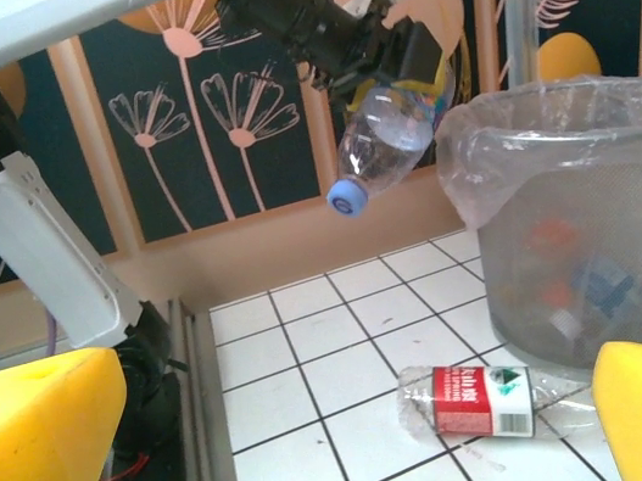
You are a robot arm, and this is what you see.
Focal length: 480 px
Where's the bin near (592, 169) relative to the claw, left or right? Right.
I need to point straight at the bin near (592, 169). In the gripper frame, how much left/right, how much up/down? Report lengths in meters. Right 0.202 meters; down 0.088 meters.
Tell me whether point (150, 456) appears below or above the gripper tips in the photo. Below.
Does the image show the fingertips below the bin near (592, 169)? Yes.
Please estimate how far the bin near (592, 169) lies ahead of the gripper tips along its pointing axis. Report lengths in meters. 0.300 meters.
